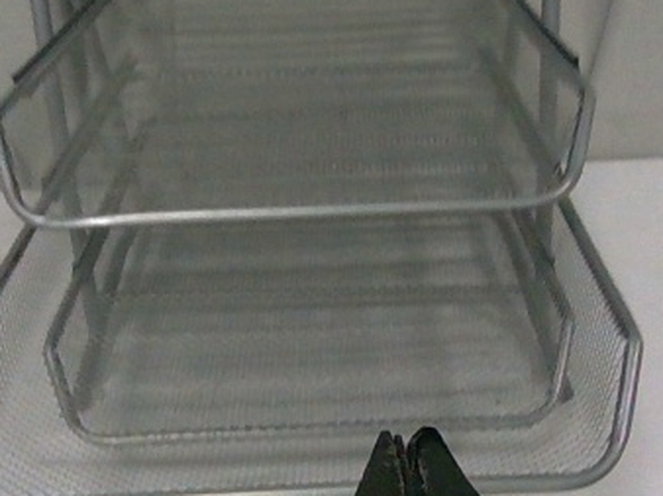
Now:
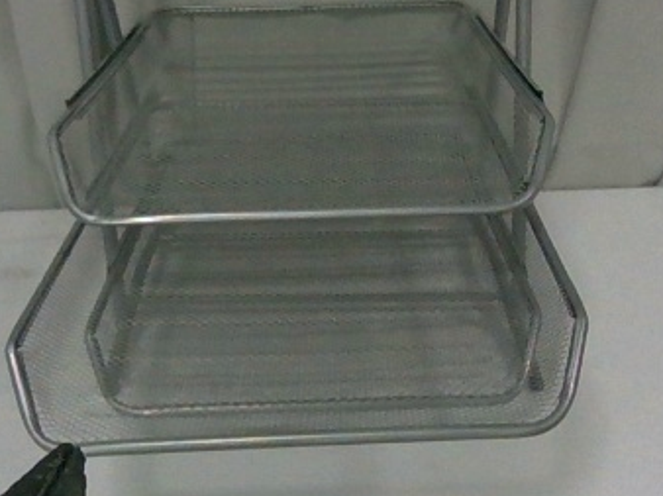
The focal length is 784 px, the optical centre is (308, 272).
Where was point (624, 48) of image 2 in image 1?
[658, 2]
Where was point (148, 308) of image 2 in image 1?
[122, 310]
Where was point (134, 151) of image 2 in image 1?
[100, 131]
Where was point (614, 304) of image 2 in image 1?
[649, 295]
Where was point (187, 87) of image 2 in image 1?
[166, 53]
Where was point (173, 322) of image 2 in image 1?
[153, 321]
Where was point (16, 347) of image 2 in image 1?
out of view
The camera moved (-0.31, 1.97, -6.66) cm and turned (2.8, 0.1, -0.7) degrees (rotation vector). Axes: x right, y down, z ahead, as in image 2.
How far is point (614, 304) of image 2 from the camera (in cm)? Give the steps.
Match in image 1: (649, 295)
Lens distortion: small
With the camera's turn undone = (649, 295) rotated by (-2.8, -0.1, 0.7) degrees = (648, 338)
Parallax in x = 648 − 614 = 34 px
Pixels from centre = 648 − 308 = 340 px
Depth = (focal length × move right − pixels from centre × move ahead) ÷ parallax = (784 × (-0.31) − 340 × (-6.66)) ÷ 34 = (-243.04 − (-2264.4)) ÷ 34 = 2021.36 ÷ 34 = 59.5 cm
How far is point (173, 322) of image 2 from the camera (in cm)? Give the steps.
Match in image 1: (153, 321)
Lens distortion: small
With the camera's turn undone = (153, 321) rotated by (-2.8, -0.1, 0.7) degrees = (150, 358)
Parallax in y = 358 − 322 = 36 px
Pixels from centre = 358 − 272 = 86 px
Depth = (focal length × move down − pixels from centre × move ahead) ÷ parallax = (784 × 1.97 − 86 × (-6.66)) ÷ 36 = (1544.48 − (-572.76)) ÷ 36 = 2117.24 ÷ 36 = 58.8 cm
